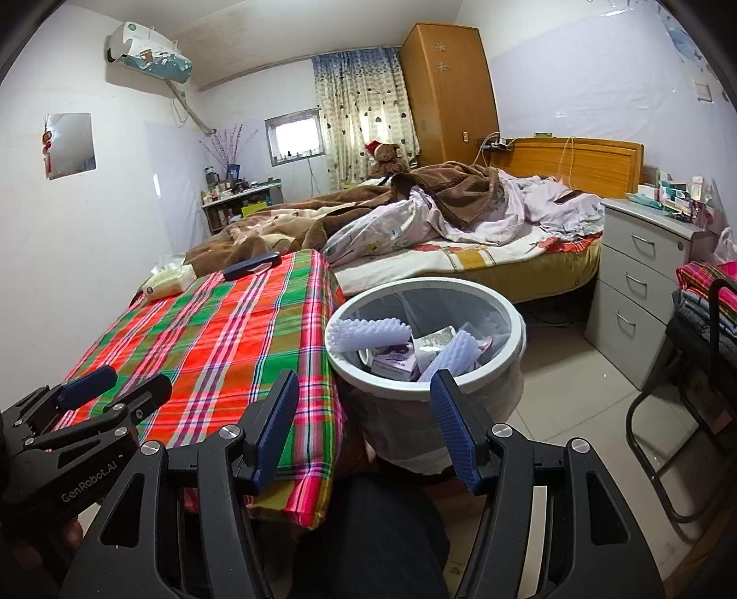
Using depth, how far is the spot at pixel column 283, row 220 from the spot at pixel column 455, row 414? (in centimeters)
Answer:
Around 116 cm.
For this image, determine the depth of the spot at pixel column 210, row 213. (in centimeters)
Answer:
Around 236 cm.
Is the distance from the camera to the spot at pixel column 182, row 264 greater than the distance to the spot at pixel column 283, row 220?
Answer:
No.
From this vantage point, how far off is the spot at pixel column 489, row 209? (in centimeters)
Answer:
Around 100 cm.
